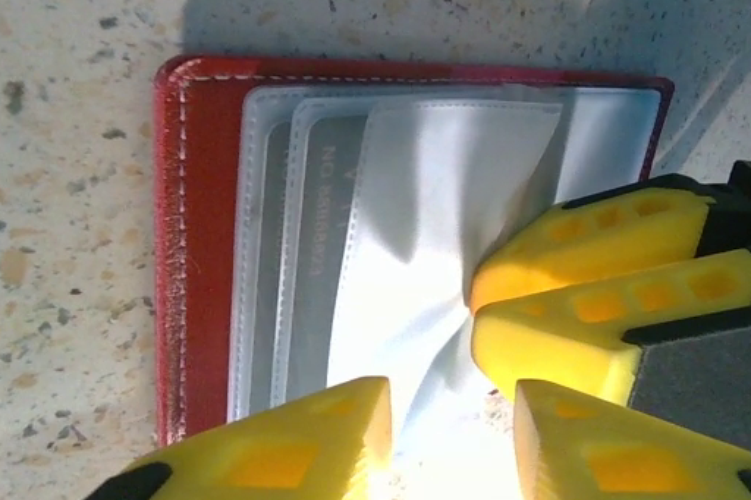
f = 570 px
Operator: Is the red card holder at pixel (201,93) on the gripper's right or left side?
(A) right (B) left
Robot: B
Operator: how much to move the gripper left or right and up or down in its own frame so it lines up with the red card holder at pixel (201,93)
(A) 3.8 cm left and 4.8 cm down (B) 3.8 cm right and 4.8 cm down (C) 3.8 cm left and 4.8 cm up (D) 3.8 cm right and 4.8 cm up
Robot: C
